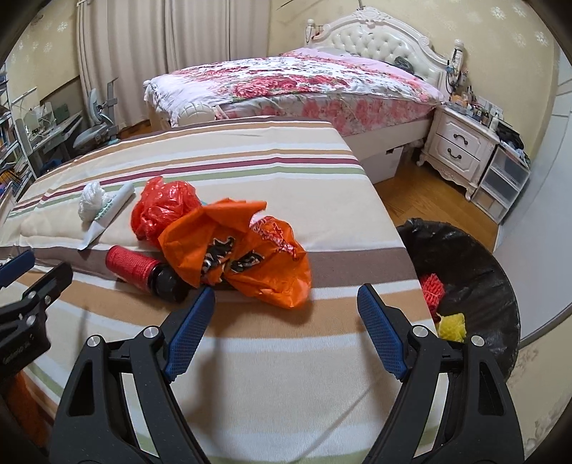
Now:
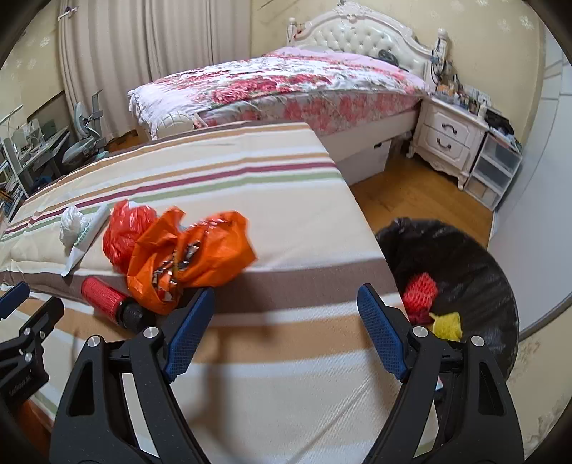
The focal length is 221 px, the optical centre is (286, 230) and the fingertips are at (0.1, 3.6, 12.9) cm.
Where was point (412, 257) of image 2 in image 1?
[422, 257]
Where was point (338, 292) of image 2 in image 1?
[364, 274]
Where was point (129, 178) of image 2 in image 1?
[153, 160]
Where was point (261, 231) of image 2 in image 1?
[293, 214]
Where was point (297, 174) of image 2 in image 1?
[323, 167]
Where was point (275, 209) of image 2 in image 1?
[305, 197]
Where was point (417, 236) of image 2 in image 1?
[429, 237]
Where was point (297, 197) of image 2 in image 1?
[325, 187]
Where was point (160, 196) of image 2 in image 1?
[188, 178]
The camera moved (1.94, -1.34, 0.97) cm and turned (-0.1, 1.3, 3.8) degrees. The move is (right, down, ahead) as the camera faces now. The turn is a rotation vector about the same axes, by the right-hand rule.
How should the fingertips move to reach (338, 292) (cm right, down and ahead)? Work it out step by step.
Match in image 1: (364, 274)
Lens distortion: too large to triangulate
Depth by eye ~ 13.4 cm
Right of the camera ~ 3.3 cm
Down from the camera ~ 4.0 cm
Offset = (right, down, depth) - fingertips = (3.3, 4.0, 13.4) - (0.1, 3.6, 12.9) = (3.2, 0.4, 0.5) cm
Between the fingers? maybe
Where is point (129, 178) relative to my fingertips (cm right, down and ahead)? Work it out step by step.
Match in image 1: (153, 160)
Lens distortion: too large to triangulate
Depth by eye ~ 23.7 cm
Right of the camera ~ -21.3 cm
Down from the camera ~ -6.9 cm
Offset = (right, down, depth) - fingertips = (-21.3, -6.9, 23.7) - (0.1, 3.6, 12.9) = (-21.4, -10.5, 10.8) cm
Between the fingers? no
